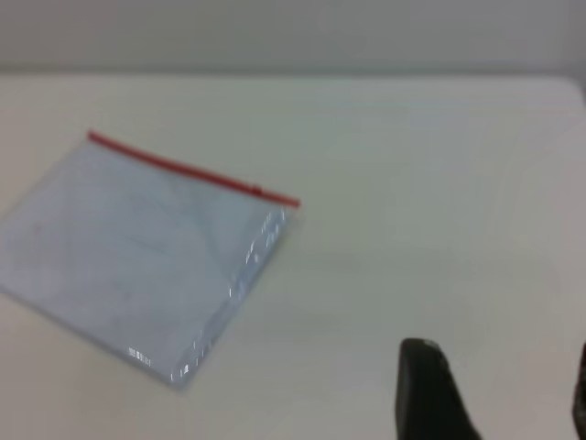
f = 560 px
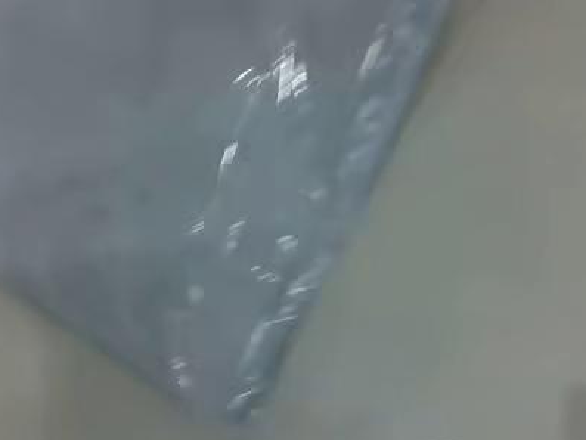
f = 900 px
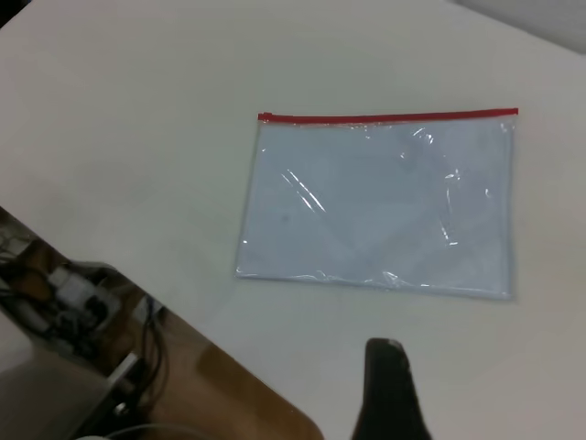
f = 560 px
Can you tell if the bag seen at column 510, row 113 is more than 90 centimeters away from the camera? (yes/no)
no
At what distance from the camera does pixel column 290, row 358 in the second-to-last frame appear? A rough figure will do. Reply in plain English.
Depth: 39 centimeters.
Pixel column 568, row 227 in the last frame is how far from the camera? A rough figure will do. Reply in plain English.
That's 63 centimeters.
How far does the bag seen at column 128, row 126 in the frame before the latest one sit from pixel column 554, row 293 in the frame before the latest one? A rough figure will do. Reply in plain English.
My estimate is 21 centimeters.
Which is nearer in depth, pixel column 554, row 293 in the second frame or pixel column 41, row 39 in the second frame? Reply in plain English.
Closer: pixel column 554, row 293 in the second frame
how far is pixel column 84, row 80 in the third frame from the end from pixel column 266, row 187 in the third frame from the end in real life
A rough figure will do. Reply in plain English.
Best guess: 35 centimeters.
